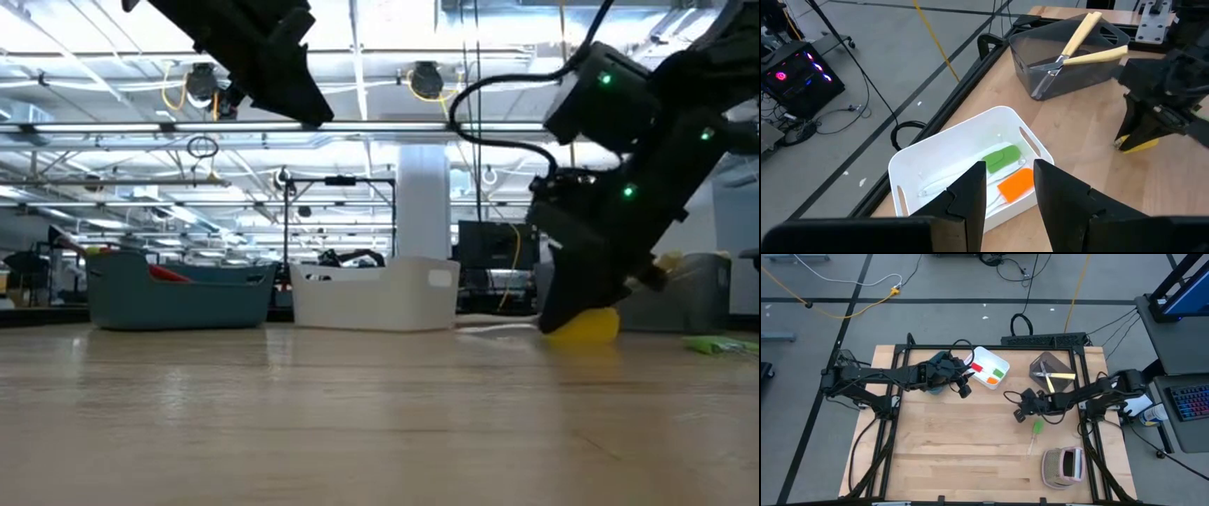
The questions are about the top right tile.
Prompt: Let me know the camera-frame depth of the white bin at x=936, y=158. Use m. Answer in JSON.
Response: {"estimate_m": 0.36}

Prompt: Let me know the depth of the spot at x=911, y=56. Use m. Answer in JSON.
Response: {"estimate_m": 2.38}

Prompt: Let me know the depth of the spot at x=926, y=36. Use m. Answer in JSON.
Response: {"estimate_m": 2.61}

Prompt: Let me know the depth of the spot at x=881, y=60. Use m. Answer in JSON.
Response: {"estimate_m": 2.43}

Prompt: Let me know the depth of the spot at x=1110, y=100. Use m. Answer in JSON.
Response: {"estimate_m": 0.42}

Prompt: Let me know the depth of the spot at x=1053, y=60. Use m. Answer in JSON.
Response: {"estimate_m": 0.53}

